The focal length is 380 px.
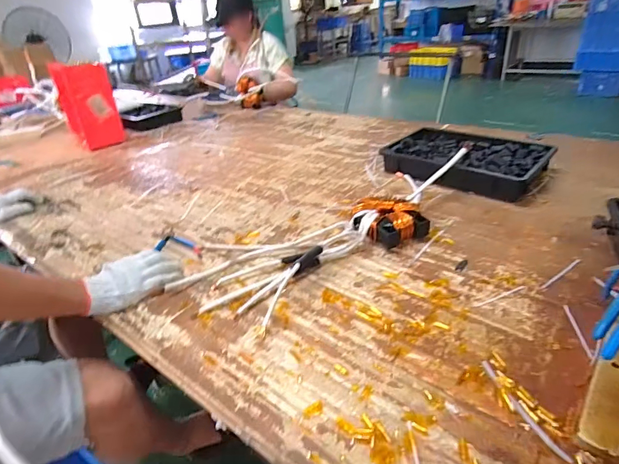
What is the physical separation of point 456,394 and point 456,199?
1.641 ft

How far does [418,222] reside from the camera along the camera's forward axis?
71.5 centimetres

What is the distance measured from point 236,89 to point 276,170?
2.714 ft

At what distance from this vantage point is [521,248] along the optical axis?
2.256 feet

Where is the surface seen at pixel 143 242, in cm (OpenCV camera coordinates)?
(-36.3, 2.2, 82.4)

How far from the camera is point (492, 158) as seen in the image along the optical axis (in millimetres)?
892

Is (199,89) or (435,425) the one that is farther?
(199,89)

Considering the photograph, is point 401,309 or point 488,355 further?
point 401,309

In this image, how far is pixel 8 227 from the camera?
926 millimetres

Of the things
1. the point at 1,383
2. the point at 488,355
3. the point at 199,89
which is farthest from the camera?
the point at 199,89

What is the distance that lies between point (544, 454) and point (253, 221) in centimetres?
64.3

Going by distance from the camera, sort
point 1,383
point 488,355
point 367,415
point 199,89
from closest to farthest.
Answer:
1. point 367,415
2. point 488,355
3. point 1,383
4. point 199,89

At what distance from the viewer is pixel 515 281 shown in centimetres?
62.0

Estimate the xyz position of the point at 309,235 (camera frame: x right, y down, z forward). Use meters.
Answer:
(-0.001, 0.007, 0.781)

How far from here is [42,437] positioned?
563 millimetres

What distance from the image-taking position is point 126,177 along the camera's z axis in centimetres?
114.2

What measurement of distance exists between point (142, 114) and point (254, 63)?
632 millimetres

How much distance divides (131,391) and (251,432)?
310 mm

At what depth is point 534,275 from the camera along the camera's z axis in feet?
2.051

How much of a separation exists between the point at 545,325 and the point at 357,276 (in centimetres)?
28.8

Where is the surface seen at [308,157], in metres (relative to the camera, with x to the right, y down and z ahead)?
(-0.004, -0.230, 1.168)

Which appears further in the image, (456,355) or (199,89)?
(199,89)

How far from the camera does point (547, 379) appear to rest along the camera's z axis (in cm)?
46.8
